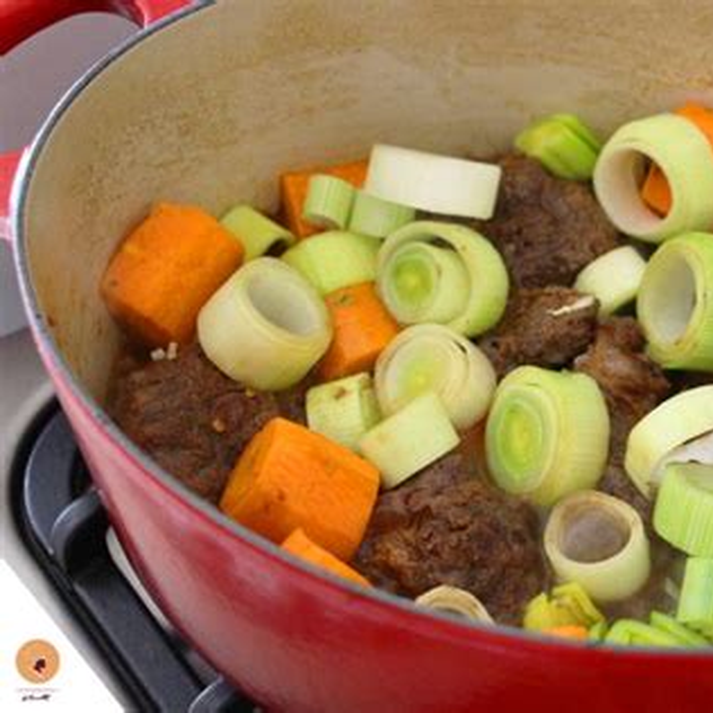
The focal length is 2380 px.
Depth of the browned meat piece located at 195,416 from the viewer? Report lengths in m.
0.654
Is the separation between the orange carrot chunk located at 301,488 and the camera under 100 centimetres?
yes
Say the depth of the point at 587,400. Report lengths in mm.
655
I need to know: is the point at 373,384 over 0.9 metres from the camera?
no
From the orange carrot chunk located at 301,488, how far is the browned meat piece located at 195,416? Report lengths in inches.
2.0
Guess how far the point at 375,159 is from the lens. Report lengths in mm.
721
